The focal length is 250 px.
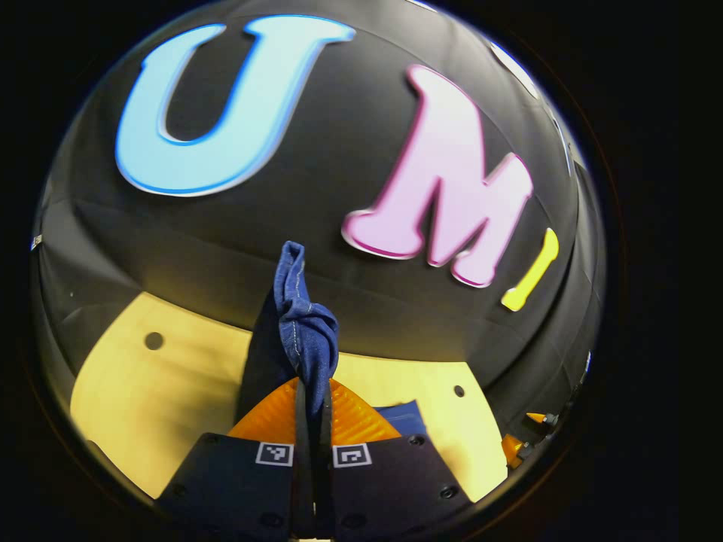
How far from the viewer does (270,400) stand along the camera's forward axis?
9.4 centimetres

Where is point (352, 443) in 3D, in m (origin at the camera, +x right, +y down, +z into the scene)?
(0.001, 0.074, 0.070)

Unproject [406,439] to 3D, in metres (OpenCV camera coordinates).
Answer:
(0.020, 0.068, 0.066)

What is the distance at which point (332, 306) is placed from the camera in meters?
0.392

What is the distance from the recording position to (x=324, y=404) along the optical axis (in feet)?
0.314

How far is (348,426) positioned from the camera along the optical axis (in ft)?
0.269

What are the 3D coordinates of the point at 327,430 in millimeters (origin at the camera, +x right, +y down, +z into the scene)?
(-10, 73, 77)

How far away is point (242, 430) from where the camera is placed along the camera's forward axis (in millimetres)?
68

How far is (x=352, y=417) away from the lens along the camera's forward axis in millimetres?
89

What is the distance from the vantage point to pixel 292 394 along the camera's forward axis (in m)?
0.102

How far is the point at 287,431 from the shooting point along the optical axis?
7.2cm

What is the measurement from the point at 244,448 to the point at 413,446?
58 millimetres

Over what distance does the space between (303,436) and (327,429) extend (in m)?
0.011

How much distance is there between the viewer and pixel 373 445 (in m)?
0.063
